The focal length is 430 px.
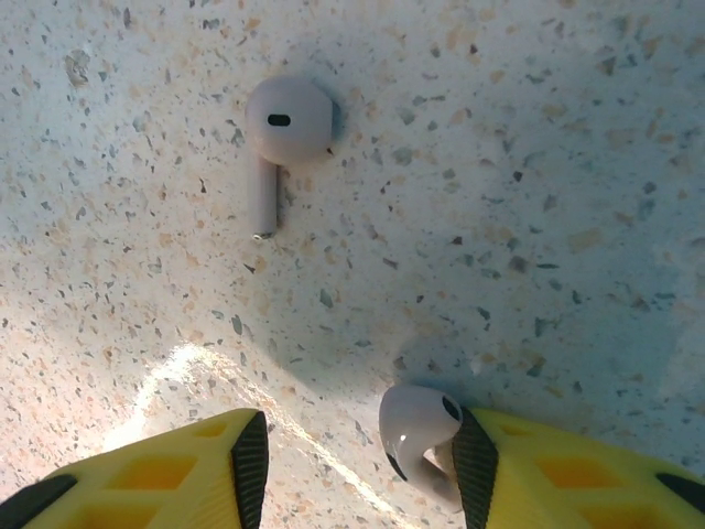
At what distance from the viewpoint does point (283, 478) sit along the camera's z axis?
0.117 m

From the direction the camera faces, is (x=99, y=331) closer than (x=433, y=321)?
No

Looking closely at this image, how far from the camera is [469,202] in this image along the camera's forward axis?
0.258 ft

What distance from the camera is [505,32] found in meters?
0.069

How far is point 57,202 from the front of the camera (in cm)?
11.9

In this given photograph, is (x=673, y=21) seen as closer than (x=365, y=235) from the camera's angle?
Yes

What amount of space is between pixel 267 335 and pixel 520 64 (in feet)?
0.255

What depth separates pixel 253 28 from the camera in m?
0.084

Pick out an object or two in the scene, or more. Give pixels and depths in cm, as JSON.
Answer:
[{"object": "desk", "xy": [529, 219], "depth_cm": 7.6}]

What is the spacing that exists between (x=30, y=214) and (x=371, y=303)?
10.6 cm

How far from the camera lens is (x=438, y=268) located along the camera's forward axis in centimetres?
8.4

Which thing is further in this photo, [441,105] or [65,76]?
[65,76]

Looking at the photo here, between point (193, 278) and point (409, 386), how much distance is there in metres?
0.059

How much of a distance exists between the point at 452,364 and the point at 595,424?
0.029m

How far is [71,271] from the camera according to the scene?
0.410ft

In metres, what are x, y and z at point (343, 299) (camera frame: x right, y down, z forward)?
(-0.002, 0.007, 0.094)

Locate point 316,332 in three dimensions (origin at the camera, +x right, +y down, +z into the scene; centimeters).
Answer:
(-0.9, 1.5, 9.9)

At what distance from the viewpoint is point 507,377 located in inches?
3.37
